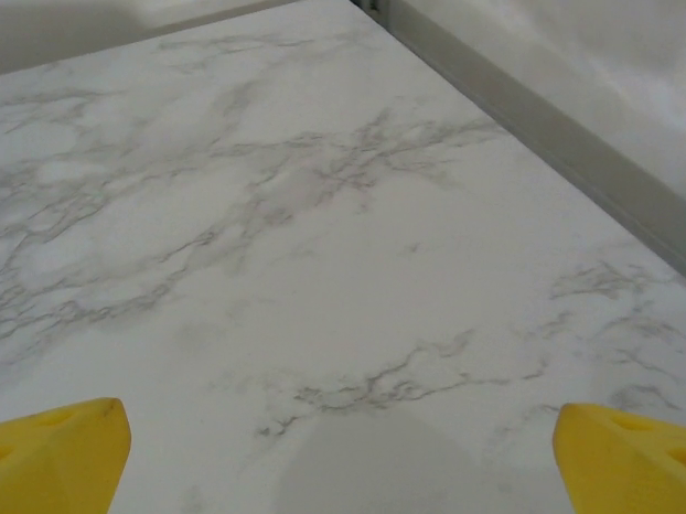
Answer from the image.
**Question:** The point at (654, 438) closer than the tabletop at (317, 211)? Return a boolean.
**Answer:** True

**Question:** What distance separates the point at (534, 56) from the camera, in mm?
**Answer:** 306 mm

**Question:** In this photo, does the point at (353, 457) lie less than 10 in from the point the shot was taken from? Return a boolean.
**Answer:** True

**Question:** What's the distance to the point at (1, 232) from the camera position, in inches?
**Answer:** 9.1 in

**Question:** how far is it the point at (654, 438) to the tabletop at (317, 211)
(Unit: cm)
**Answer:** 18.4 cm

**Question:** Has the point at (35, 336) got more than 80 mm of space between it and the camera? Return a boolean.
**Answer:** True

